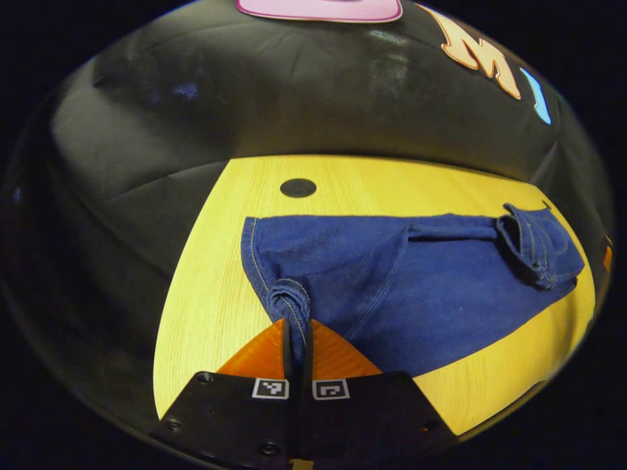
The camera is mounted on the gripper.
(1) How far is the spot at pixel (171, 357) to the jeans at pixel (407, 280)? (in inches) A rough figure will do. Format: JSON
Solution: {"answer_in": 9}
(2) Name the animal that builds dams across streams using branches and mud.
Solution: The beaver.
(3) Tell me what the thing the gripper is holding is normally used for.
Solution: It is a piece of clothing, normally worn on the body.
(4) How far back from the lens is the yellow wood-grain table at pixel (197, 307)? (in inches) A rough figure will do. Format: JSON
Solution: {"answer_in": 7}
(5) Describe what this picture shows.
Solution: A gripper with orange fingers is pinching part of a blue denim garment spread on a pale wood-grain table, with black material and colourful letter shapes behind it.
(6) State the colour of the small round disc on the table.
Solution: The small round disc is black.
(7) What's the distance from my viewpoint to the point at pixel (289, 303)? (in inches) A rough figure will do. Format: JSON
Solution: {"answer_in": 6}
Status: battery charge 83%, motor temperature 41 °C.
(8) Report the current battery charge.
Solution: The battery charge is 83%.
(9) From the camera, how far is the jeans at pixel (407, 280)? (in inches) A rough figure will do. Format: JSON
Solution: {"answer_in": 7}
